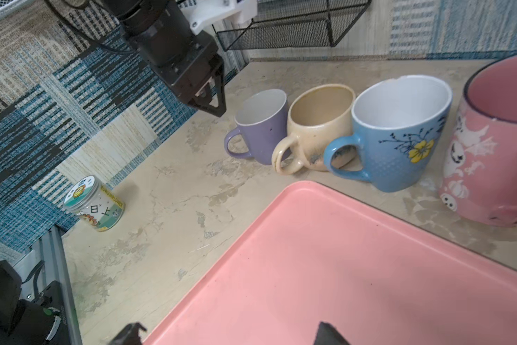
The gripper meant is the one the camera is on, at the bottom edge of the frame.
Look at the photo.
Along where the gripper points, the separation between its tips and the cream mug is 12in.
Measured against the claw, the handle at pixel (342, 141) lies right.
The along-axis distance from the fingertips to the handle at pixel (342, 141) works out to 8in.
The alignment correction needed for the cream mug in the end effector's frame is 6in right and 2in up.
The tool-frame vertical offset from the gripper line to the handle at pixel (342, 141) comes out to 1in up.
